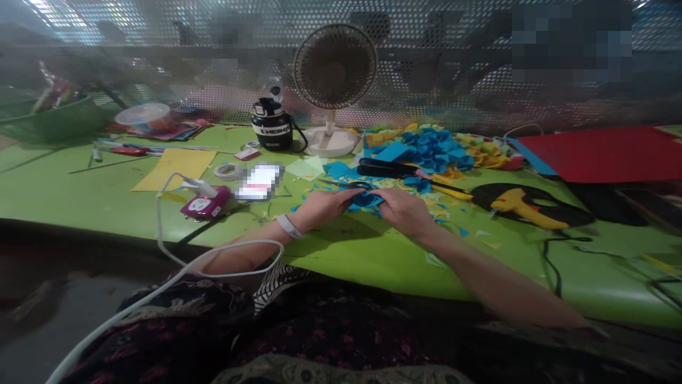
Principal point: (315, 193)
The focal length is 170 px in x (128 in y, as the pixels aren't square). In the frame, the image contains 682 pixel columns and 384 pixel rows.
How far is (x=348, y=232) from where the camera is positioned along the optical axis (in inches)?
12.97

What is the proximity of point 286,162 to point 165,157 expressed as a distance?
36.7cm

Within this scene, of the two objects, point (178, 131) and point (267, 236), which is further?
point (178, 131)

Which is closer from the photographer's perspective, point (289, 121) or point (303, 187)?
point (303, 187)

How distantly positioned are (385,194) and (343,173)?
212 mm

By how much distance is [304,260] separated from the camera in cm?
29.1

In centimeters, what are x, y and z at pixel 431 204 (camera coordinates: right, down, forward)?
(26.6, 3.2, 37.9)

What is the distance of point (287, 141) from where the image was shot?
20.15 inches

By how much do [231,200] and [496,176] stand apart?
68.9cm

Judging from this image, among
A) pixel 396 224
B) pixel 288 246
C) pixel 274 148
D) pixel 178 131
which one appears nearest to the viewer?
pixel 396 224

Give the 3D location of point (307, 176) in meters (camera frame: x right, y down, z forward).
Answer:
(-0.021, -0.065, 0.453)

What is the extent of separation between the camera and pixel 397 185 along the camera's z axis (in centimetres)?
42.8

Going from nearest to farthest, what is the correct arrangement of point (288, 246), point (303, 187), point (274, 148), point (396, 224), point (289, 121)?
point (396, 224)
point (288, 246)
point (303, 187)
point (289, 121)
point (274, 148)

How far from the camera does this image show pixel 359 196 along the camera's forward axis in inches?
11.25

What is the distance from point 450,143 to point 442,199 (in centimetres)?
22.2

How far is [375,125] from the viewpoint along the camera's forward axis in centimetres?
59.8

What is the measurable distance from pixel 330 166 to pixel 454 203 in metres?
0.32

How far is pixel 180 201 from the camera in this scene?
238 mm

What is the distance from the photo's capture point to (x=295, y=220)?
11.06 inches

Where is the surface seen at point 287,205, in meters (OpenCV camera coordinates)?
(-0.064, 0.034, 0.382)

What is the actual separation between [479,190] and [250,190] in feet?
1.85

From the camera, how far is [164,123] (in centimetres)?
58.2
